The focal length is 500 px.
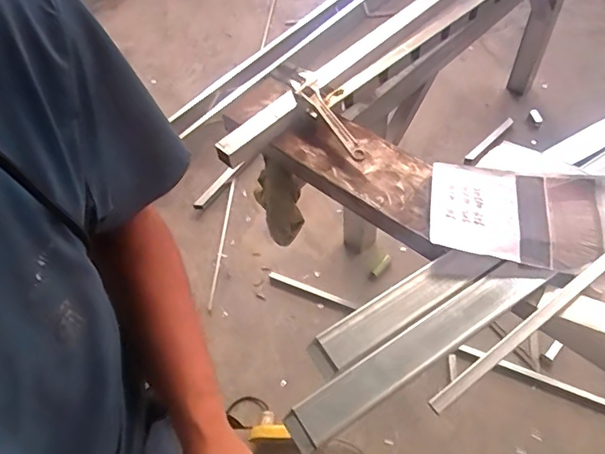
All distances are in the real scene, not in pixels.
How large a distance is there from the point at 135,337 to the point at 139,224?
10.5cm

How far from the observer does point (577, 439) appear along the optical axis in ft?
4.218

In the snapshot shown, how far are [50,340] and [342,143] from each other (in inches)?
29.07

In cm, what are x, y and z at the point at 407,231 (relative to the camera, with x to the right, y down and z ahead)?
(18.4, 0.8, 87.4)

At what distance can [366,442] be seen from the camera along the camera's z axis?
4.344 feet

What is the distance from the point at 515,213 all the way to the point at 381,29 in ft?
2.260

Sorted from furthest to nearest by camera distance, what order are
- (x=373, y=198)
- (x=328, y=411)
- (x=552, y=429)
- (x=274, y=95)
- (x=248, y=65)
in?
1. (x=248, y=65)
2. (x=552, y=429)
3. (x=274, y=95)
4. (x=373, y=198)
5. (x=328, y=411)

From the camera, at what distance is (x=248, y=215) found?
6.084 feet

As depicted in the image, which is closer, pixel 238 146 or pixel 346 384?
pixel 346 384

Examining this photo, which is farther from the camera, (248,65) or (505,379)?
(248,65)

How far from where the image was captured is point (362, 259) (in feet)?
5.509

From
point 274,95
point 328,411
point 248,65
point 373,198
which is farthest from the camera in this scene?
point 248,65

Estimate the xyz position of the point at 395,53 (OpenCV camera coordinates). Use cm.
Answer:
(21.9, -40.9, 117.0)

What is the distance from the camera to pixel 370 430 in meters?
1.339

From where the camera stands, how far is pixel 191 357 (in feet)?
1.531

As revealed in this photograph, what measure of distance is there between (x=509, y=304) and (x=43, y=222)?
66.8 cm

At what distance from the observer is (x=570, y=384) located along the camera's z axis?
1.355 m

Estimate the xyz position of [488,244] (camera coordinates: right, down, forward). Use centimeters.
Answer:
(29.7, 2.7, 78.8)

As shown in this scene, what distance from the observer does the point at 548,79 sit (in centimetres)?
226.9

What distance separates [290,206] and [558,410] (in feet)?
3.073

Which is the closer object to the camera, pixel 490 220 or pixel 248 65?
pixel 490 220

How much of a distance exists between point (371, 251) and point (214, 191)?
0.655 m

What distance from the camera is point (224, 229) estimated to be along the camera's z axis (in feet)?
6.060
